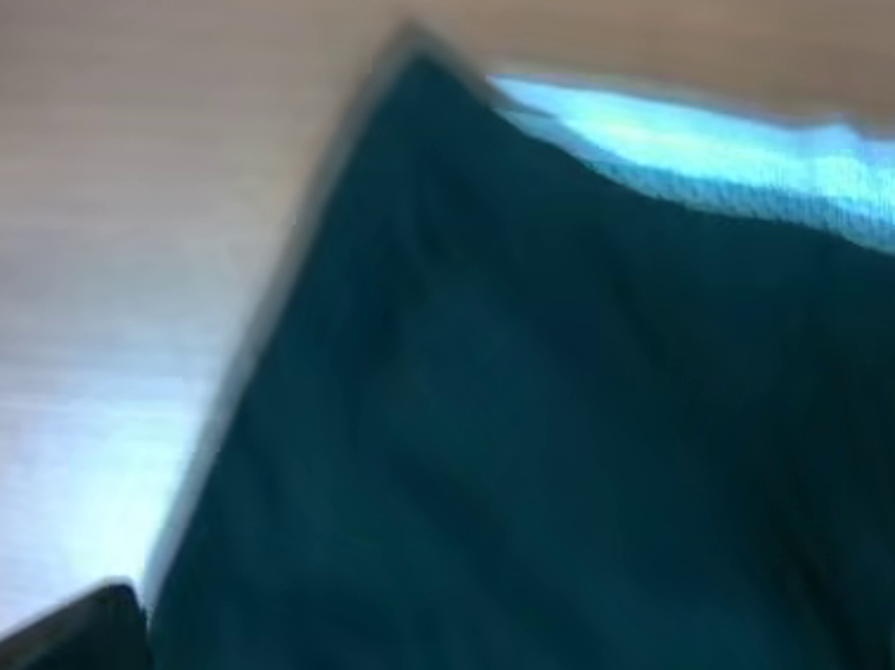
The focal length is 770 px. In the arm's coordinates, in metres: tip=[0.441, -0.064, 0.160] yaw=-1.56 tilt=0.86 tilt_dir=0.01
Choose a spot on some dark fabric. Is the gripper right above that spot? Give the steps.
Dark fabric: at (630, 432)
Spot straight below the gripper: (519, 655)
Offset right in the image ≈ 0.040 m
Offset up in the image ≈ 0.078 m
Image right, in the arm's axes = (cos(yaw), sin(yaw)) = (cos(-1.56), sin(-1.56)) = (0.011, -1.000)
Image up, in the arm's axes = (-sin(yaw), cos(yaw)) = (1.000, 0.011)
Move = offset right · image right + offset up · image up = 0.040 · (0.011, -1.000) + 0.078 · (1.000, 0.011) = (0.078, -0.039) m
Goal = tip + move = (0.441, -0.064) + (0.078, -0.039) = (0.519, -0.103) m
Length of the move = √(0.078² + (-0.039)²) = 0.087 m
Lined up (within 0.02 m)? 0.087 ≥ 0.02, so no
